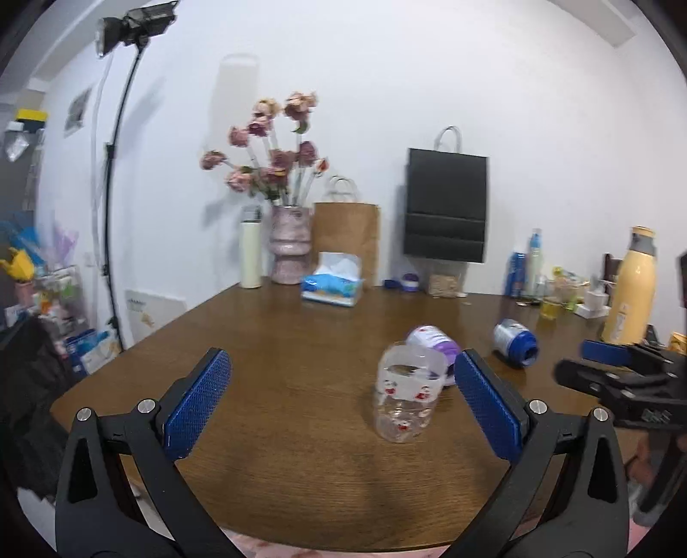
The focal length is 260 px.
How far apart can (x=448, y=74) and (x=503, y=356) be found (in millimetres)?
954

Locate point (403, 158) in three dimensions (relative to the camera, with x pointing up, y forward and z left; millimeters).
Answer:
(384, 810, -206)

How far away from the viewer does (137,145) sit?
33.79 inches

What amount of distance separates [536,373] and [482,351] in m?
0.119

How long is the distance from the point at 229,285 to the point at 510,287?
1.060 meters

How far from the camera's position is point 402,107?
77.0cm

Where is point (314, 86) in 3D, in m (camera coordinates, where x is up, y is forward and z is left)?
(0.673, 0.776, 0.101)

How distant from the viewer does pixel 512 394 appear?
0.068 metres

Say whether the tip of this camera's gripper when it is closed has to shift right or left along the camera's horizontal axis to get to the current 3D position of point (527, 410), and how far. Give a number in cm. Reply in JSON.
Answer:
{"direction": "right", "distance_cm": 5.9}

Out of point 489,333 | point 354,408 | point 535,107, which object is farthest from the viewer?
point 535,107

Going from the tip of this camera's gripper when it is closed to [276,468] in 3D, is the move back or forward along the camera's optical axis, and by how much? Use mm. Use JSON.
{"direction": "forward", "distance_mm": 56}

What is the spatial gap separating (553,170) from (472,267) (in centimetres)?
56.2

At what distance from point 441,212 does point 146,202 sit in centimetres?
118.0

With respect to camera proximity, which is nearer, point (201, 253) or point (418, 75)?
point (418, 75)

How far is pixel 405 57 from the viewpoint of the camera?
28.37 inches

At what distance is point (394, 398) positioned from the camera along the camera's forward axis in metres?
0.215

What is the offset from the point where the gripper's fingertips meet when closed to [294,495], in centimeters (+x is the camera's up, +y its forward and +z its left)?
(-15.0, 2.8, 3.9)

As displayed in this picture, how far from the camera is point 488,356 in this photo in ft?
1.361

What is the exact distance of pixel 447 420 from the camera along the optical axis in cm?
26.3

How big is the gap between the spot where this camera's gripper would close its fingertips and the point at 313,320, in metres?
0.431

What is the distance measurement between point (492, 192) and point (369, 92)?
560 millimetres

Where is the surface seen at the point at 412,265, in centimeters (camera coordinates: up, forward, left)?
(2.5, 88.3, -24.1)

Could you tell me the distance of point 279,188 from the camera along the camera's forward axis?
0.743 metres

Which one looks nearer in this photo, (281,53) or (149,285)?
(281,53)

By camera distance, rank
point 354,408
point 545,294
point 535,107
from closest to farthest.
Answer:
1. point 354,408
2. point 545,294
3. point 535,107

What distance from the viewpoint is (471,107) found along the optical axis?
74.2cm
